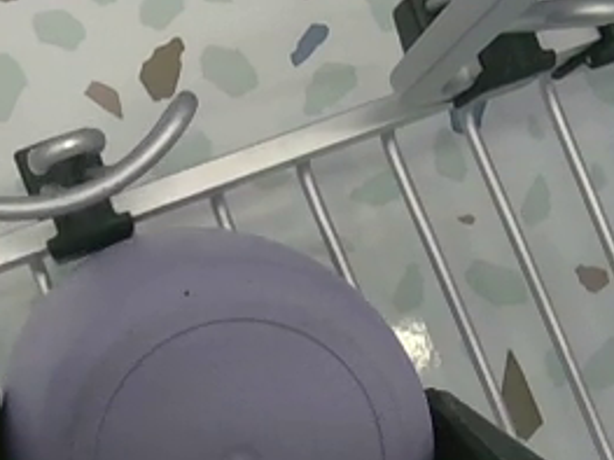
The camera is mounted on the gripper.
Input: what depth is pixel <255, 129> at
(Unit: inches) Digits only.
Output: 11.1
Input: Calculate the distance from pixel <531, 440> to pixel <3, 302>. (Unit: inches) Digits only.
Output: 6.4
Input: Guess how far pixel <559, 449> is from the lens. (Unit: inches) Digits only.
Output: 11.2
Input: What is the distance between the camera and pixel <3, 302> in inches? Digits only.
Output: 10.1
